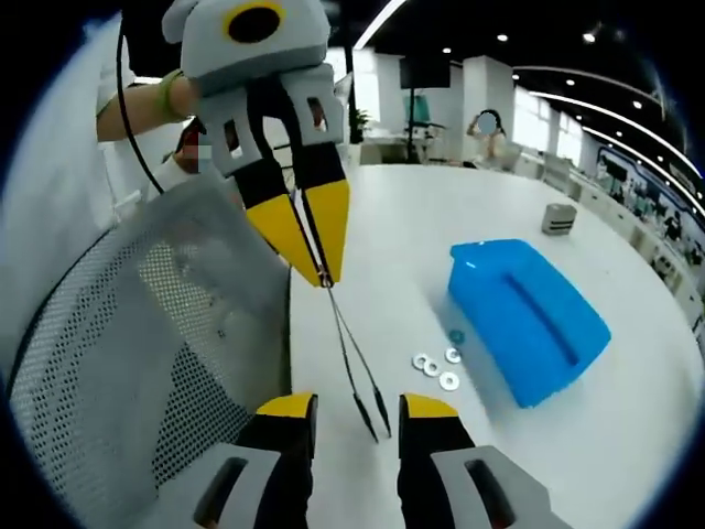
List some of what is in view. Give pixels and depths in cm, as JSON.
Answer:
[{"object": "tweezers", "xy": [365, 418], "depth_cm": 14.5}]

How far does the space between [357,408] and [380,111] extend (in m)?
4.524

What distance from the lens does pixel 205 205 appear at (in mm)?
184

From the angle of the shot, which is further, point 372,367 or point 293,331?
point 293,331

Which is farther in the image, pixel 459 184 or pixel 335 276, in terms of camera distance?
pixel 459 184

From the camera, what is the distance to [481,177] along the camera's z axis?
0.668 meters

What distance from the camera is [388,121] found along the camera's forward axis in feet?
11.453

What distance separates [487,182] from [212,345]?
813 mm

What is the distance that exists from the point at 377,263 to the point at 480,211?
0.303 metres

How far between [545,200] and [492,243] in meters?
0.649

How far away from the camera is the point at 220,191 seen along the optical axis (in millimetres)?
208

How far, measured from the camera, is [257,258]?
24.3cm

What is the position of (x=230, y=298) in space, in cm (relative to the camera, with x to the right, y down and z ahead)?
(-11.0, 1.4, 18.5)

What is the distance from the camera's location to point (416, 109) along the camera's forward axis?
1463mm

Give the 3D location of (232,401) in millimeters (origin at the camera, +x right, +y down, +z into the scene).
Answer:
(-91, 89, 140)

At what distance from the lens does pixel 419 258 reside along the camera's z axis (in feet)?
0.963

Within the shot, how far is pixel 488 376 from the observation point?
162 mm

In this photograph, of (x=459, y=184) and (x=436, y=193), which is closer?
(x=436, y=193)
